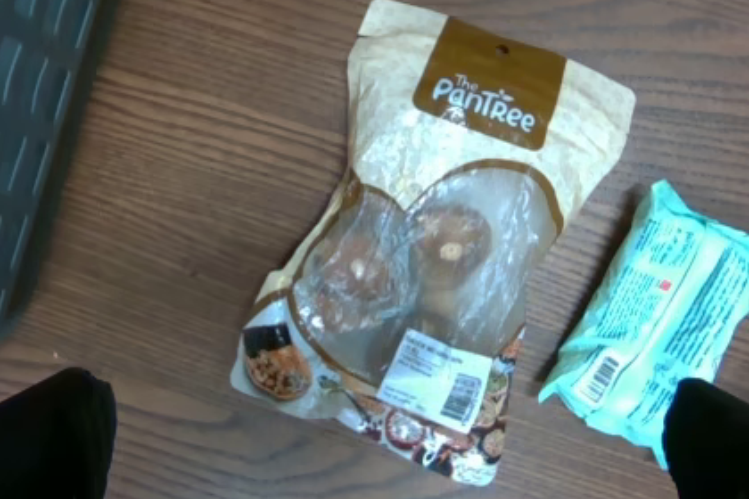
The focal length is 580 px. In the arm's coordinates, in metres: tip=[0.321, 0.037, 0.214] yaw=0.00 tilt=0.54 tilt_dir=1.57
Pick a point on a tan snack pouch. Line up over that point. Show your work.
Tan snack pouch: pixel (384, 332)
Spot straight below the gripper: (381, 300)
Offset right in the picture ≈ 0.002 m
Offset up in the picture ≈ -0.015 m
Picture right, in the arm's axes = (cos(yaw), sin(yaw)) = (cos(0.00), sin(0.00)) = (1.000, 0.000)
Picture up, in the arm's axes = (-sin(yaw), cos(yaw)) = (0.000, 1.000)
Move = offset right × picture right + offset up × picture up = 0.002 × (1.000, 0.000) + (-0.015) × (0.000, 1.000) = (0.002, -0.015) m
Target = tip + move = (0.321, 0.037) + (0.002, -0.015) = (0.323, 0.022) m
Length of the move = √(0.002² + (-0.015)²) = 0.015 m
Lined up already (within 0.02 m)? 0.015 < 0.02, so yes
